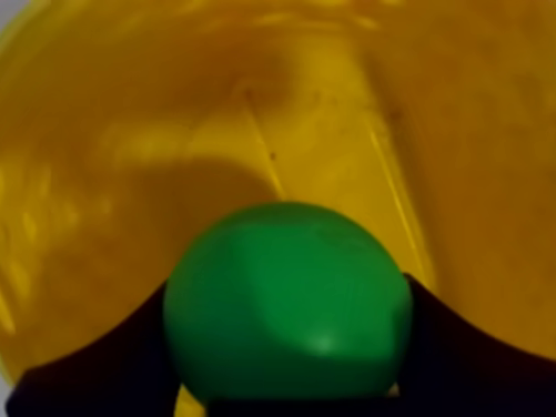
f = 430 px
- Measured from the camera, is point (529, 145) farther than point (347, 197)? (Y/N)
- N
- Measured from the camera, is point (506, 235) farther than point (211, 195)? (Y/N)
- N
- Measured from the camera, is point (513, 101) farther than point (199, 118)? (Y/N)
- N
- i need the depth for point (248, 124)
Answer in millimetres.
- 184 mm
